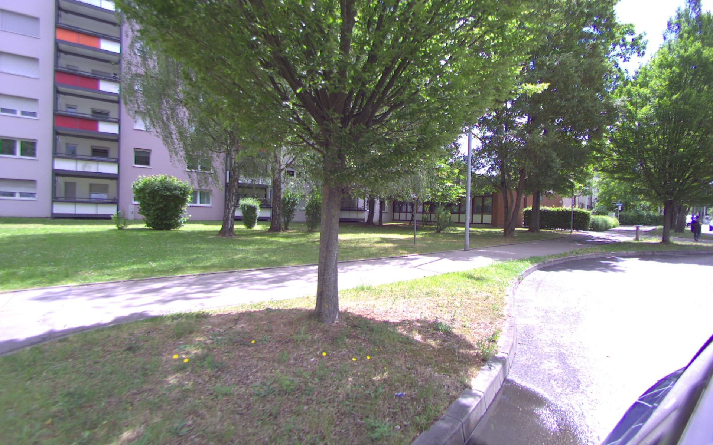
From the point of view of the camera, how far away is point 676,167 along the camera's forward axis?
1652 cm

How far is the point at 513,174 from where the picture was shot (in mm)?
20437

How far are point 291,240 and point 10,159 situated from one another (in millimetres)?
23829

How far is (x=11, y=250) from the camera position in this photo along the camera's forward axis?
35.0 feet

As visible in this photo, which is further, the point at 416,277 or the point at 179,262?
the point at 179,262

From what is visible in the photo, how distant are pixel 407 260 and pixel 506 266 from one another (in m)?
2.63

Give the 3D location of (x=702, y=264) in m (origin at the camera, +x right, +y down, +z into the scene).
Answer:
(10.90, 1.37, 11.46)

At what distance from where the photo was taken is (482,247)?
47.3 ft

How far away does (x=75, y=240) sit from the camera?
13.3 meters

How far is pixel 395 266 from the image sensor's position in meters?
9.59

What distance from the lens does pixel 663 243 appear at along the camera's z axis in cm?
1746

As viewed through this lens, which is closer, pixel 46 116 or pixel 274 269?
pixel 274 269

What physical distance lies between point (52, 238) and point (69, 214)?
13.9 metres

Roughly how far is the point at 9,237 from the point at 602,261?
21068 millimetres

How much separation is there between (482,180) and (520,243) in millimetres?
5316

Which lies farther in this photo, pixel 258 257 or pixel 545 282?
pixel 258 257

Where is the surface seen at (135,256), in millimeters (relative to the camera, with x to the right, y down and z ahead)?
(-5829, 994, 9949)

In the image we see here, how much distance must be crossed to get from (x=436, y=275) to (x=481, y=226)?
23.4m

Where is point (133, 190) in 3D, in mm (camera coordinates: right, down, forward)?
(-11266, -1373, 19028)

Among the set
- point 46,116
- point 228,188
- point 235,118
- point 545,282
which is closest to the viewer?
point 235,118

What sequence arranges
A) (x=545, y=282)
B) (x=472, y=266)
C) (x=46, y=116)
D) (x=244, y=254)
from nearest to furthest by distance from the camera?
(x=545, y=282)
(x=472, y=266)
(x=244, y=254)
(x=46, y=116)

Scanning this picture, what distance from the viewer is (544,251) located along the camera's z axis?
13.8 meters

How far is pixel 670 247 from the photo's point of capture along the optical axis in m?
15.9
